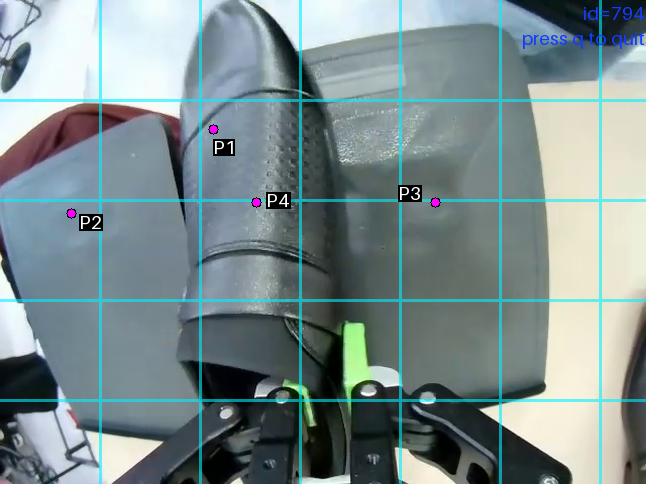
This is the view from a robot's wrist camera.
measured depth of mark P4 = 5.0 inches
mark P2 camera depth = 9.1 inches
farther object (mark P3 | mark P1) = Mark P3
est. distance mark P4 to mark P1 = 1.9 inches
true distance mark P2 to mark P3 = 10.1 inches
